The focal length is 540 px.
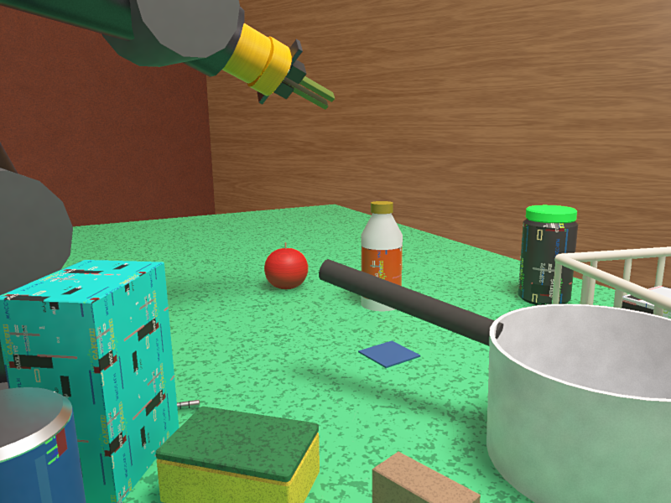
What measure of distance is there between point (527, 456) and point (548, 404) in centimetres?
4.7

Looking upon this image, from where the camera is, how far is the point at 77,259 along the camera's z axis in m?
1.04

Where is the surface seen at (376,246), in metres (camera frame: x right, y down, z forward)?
(0.054, -0.007, 0.721)

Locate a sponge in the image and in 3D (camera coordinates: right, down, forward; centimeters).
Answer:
(238, 458), at (-6.3, 13.6, 35.5)

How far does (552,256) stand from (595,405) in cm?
43.1

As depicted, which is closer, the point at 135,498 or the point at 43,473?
the point at 43,473

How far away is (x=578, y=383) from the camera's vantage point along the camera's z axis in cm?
48.9

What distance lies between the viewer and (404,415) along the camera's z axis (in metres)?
0.48

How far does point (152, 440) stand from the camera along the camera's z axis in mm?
415

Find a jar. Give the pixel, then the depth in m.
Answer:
(541,251), 0.732 m

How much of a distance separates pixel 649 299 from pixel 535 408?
0.23 meters

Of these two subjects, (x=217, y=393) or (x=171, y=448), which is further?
(x=217, y=393)

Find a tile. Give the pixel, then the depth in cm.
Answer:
(389,354), 60.1 cm

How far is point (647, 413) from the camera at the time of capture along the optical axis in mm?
318

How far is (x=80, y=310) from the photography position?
1.106 feet

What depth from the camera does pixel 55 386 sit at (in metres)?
0.35

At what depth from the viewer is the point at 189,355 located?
0.61m

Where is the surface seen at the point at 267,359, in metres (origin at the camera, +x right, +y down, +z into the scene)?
(-0.075, 0.119, 0.597)

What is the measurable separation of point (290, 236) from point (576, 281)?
0.60 meters

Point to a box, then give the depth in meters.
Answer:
(99,363), 0.344 meters

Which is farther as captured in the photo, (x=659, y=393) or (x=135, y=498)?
(x=659, y=393)
